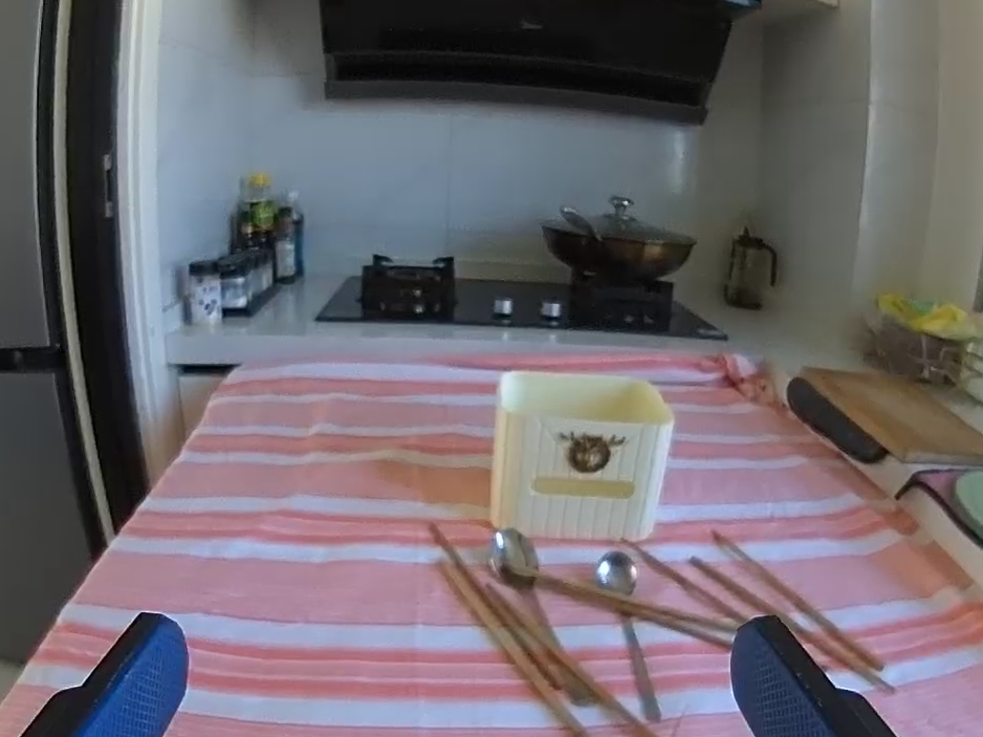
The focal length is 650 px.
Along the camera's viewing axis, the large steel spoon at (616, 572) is 21.2 in out.
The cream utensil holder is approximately 6.3 in in width.
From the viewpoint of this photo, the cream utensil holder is 22.6 in away.
